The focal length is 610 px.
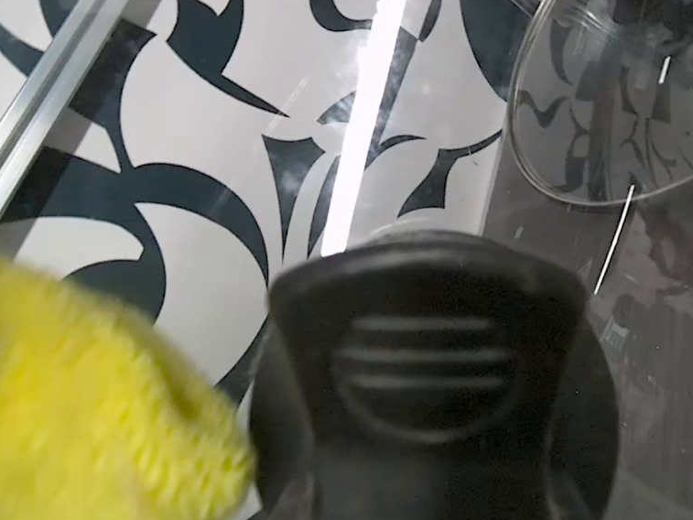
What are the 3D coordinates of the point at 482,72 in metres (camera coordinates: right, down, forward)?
(0.173, -0.221, 0.731)

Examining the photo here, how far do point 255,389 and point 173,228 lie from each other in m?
0.464

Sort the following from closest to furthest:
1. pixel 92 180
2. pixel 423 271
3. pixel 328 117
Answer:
pixel 423 271
pixel 92 180
pixel 328 117

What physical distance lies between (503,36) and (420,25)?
0.439 ft

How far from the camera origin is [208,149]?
0.566 meters

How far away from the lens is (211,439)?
9.3cm

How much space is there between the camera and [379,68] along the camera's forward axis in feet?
2.172

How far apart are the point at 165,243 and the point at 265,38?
0.216m

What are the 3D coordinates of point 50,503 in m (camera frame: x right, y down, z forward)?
(-0.036, 0.028, 0.087)

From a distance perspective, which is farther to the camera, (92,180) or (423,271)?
(92,180)

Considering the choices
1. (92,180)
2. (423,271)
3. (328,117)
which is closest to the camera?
(423,271)

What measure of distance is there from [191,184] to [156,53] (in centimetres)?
11.6

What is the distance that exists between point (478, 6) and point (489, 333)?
0.752 meters

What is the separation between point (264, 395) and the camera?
3.87 inches

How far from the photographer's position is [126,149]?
0.534 meters

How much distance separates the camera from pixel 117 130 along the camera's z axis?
53.0 centimetres

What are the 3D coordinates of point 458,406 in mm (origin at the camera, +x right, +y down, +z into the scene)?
(15, 17, 83)

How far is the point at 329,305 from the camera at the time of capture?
3.28 inches

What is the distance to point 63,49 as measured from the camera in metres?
0.489

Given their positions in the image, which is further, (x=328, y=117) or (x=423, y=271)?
(x=328, y=117)

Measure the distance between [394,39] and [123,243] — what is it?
0.357m

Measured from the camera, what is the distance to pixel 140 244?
53.0cm
